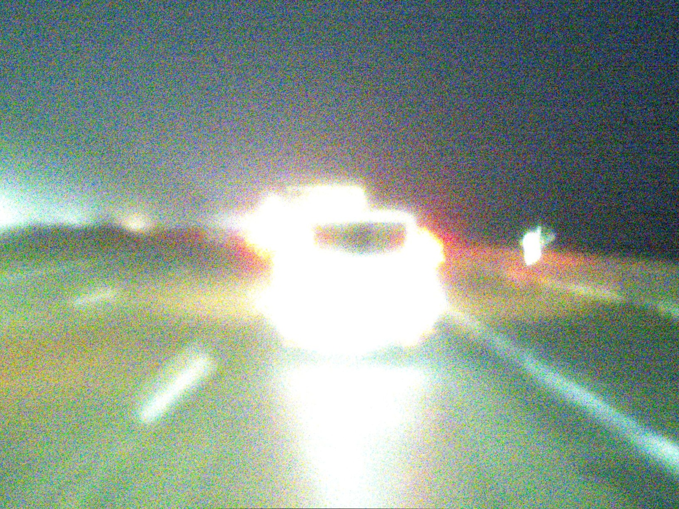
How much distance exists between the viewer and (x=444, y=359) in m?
15.7

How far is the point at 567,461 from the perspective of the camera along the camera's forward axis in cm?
974

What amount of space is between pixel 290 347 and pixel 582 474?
278 inches

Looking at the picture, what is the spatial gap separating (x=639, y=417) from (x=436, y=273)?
4320mm

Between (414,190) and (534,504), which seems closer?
(534,504)

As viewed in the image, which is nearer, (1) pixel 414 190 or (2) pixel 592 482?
(2) pixel 592 482

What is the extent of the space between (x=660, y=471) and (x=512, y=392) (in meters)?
4.28

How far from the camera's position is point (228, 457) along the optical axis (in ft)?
32.6

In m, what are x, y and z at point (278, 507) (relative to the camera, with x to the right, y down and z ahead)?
(-0.35, 1.42, 8.22)

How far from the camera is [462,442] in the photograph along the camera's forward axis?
10859mm

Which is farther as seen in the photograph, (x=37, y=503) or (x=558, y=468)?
(x=558, y=468)

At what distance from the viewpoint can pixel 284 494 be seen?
8.73 meters

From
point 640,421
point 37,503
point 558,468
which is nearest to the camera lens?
point 37,503

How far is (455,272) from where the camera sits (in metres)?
16.0

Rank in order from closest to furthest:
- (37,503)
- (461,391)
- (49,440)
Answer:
(37,503) < (49,440) < (461,391)

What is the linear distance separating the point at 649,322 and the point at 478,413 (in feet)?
43.7

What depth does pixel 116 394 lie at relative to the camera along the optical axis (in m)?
13.5

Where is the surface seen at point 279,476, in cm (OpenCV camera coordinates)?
(-38, 140, 924)

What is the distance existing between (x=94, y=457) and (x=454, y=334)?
664 centimetres

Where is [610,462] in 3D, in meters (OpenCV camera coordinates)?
(1.85, 1.41, 9.97)

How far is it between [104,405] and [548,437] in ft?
12.9

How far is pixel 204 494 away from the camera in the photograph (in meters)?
8.44

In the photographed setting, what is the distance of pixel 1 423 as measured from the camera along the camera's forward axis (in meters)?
11.3
